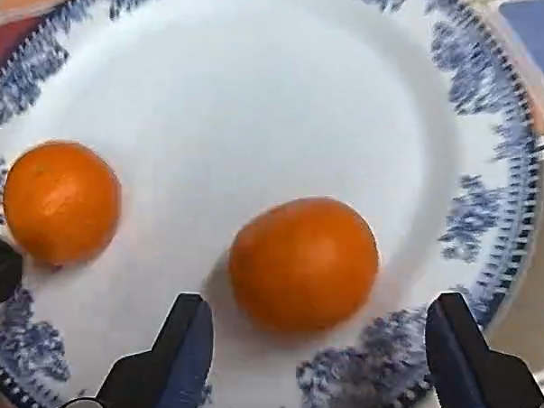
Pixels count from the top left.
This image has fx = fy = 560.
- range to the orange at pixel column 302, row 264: 0.132 m.
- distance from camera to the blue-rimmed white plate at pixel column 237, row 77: 0.211 m.
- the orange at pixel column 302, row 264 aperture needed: 0.038 m.
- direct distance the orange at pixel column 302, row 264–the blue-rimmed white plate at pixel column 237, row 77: 0.101 m.
